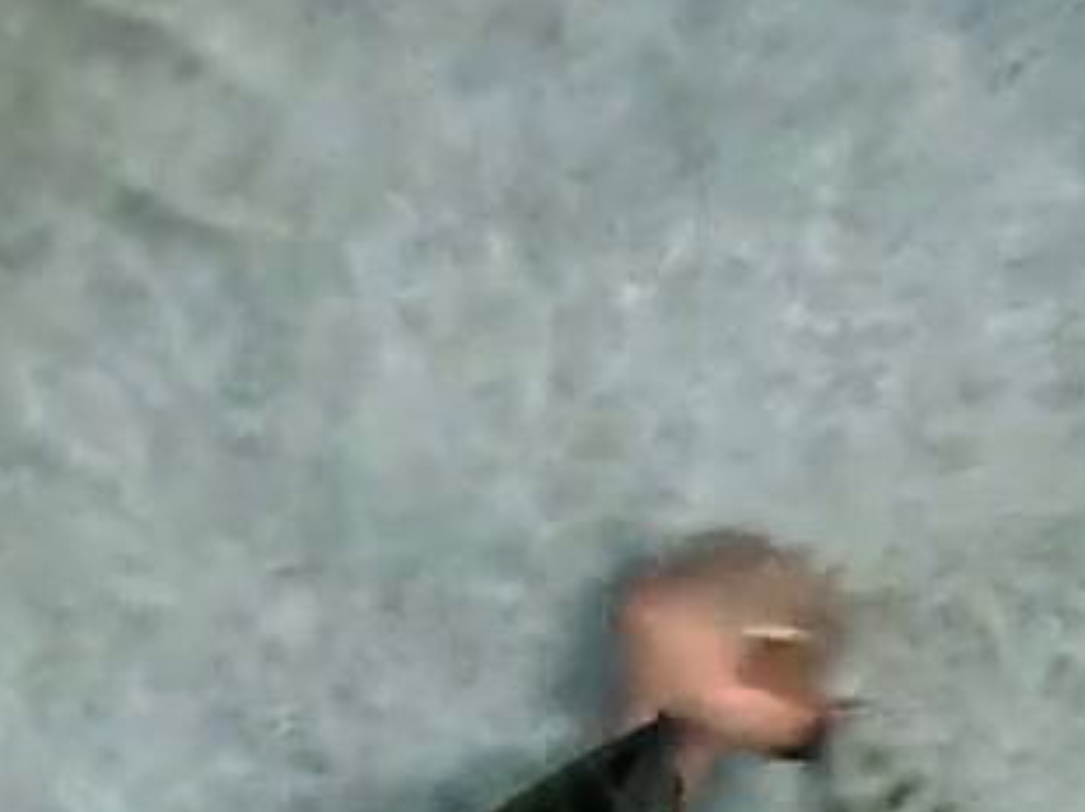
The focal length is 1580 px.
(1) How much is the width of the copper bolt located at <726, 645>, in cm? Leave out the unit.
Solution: 1.9
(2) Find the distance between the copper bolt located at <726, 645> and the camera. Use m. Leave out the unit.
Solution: 0.119
